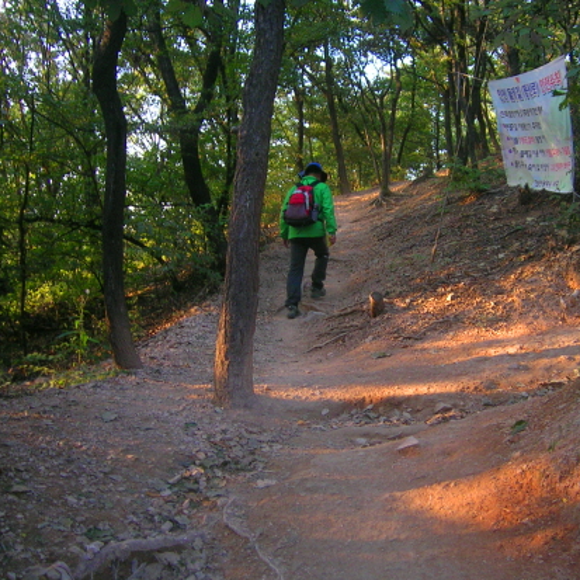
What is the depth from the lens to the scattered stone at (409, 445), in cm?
477.1
